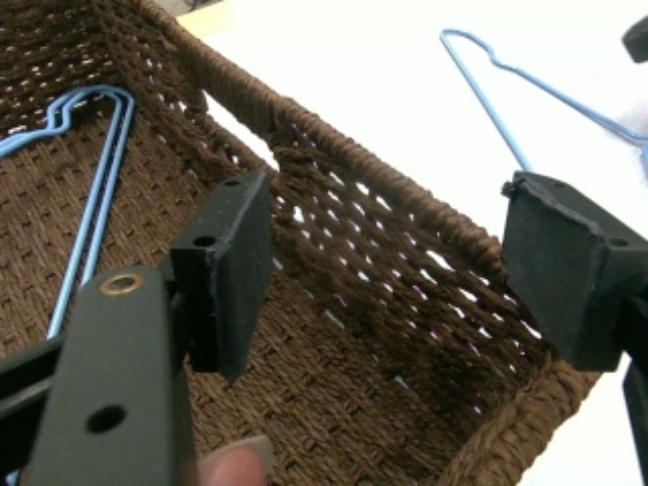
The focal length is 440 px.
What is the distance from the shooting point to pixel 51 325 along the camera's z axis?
0.24 m

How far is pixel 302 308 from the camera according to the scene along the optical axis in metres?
0.25

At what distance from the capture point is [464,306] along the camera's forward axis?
0.15m

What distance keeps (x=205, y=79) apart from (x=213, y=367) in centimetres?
18.2

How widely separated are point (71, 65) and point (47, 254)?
15.4 cm

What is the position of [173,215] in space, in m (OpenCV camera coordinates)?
(-0.097, -0.018, 0.293)

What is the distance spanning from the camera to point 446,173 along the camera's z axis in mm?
310

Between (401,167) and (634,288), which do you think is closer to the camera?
(634,288)

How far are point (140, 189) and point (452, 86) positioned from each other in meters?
0.27

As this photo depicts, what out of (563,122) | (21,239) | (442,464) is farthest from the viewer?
(563,122)

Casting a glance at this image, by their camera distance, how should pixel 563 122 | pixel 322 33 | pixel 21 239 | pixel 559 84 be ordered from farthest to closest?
1. pixel 322 33
2. pixel 559 84
3. pixel 563 122
4. pixel 21 239

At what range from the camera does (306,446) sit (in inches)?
7.97

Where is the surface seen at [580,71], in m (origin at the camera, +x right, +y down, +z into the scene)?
(0.238, -0.159, 0.386)

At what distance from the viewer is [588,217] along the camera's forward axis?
8.2 cm

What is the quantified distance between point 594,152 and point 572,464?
23.3cm

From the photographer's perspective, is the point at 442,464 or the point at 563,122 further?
the point at 563,122

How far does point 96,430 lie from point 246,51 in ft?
1.37

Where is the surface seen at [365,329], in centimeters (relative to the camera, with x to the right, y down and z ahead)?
(2.2, 4.5, 22.8)

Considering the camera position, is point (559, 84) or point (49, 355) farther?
point (559, 84)

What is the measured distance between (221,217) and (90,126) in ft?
1.04

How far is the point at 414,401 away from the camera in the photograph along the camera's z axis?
0.21m

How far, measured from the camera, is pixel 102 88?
0.36 m

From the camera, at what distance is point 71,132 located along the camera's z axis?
1.135 feet
